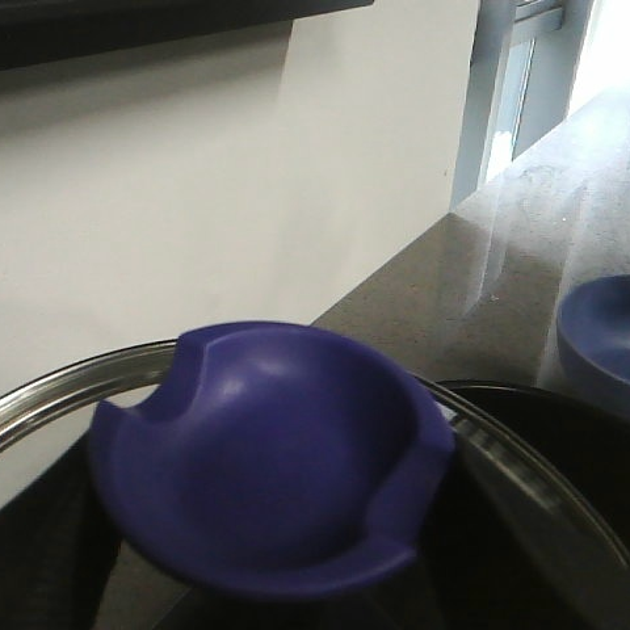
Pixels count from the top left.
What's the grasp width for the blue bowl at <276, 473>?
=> Something like 5.6 cm.
